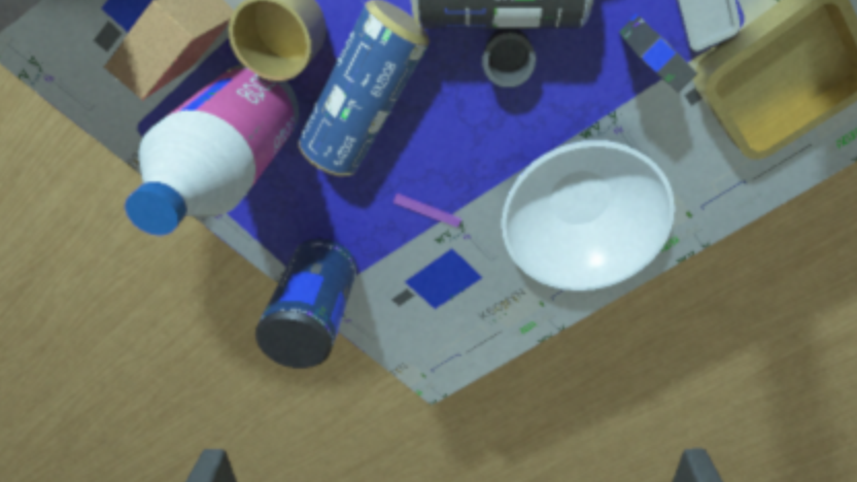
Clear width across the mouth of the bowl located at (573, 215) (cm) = 14.1
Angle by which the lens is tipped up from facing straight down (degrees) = 33
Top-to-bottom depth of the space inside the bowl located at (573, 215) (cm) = 4.4
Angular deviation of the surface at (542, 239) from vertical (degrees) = 51
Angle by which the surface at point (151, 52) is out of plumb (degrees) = 90
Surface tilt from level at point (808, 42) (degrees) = 0
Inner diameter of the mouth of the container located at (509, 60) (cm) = 3.2
